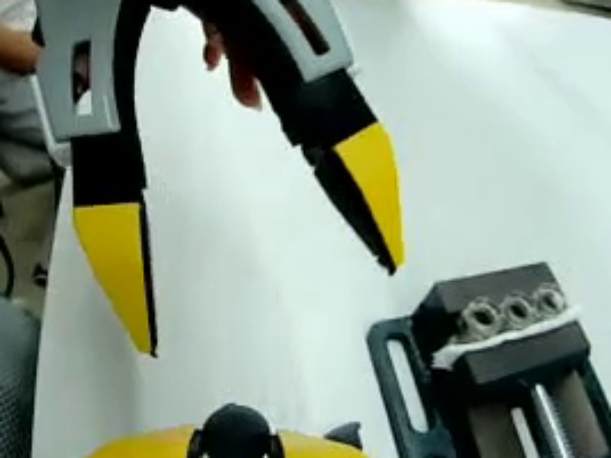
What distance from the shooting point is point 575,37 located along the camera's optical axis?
2.089 feet

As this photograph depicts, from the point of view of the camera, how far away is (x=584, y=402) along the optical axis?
22.4 centimetres

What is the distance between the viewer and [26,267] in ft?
3.57

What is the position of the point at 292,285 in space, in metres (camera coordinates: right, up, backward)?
(-0.007, -0.034, -0.289)

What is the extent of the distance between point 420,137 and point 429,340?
20.9cm

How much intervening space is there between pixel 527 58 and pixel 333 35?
1.672 ft

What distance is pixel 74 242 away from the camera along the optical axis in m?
0.29

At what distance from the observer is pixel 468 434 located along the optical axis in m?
0.21

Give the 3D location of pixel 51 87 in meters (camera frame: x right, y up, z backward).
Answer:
(-0.077, 0.044, -0.129)

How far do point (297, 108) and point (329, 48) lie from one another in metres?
0.02

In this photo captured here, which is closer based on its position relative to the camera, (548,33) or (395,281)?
(395,281)

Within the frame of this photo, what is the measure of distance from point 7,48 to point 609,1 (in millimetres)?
4224

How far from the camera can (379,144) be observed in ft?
0.52

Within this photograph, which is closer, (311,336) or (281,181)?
(311,336)

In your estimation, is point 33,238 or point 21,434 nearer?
point 21,434

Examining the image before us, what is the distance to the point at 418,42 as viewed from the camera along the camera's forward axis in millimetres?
536

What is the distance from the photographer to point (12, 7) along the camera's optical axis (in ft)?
2.38

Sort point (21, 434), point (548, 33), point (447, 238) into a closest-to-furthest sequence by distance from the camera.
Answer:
point (21, 434) → point (447, 238) → point (548, 33)

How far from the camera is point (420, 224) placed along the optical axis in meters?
0.34

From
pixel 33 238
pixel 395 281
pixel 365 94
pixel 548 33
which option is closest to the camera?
pixel 395 281

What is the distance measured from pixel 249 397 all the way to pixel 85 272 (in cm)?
12.9

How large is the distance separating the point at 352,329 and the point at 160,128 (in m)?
0.23

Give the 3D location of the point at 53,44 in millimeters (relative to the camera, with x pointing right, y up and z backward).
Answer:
(-78, 58, -129)
